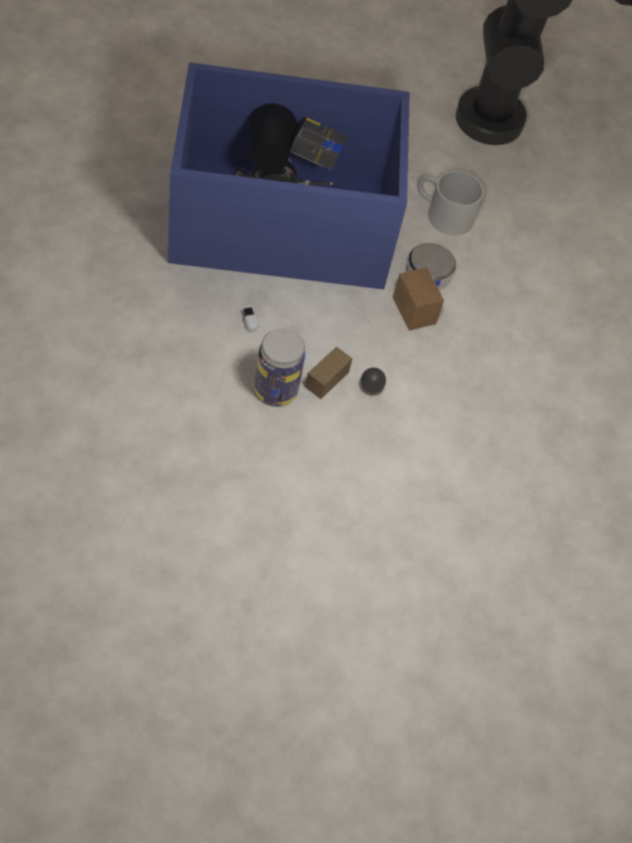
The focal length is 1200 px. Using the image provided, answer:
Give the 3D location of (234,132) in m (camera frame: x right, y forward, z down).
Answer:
(-0.145, 2.153, -0.516)

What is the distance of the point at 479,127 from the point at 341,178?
0.30 meters

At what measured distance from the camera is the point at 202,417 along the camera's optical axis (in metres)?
1.93

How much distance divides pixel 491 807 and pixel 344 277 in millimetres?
915

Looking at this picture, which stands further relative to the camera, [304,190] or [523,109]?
[523,109]

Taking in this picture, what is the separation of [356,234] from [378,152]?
25.4 centimetres

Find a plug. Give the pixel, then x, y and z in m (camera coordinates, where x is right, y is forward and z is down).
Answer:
(250, 319), at (-0.110, 2.020, -0.171)

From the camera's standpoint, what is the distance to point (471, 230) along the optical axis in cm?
221.2

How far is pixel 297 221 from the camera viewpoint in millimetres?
1977

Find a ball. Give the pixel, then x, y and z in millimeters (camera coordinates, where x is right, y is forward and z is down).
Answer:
(373, 379), at (93, 1957, -68)

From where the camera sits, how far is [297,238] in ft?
6.60

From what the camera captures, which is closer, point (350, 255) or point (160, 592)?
point (160, 592)

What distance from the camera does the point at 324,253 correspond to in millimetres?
2040

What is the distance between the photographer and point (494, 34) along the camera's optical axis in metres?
2.19

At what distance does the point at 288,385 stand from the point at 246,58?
82.5 centimetres

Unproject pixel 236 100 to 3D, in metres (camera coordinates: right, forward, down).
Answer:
(-0.138, 2.089, -0.556)

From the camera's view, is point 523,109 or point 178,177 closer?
point 178,177

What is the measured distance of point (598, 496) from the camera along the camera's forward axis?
1936mm

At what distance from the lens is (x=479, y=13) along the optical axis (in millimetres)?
2544
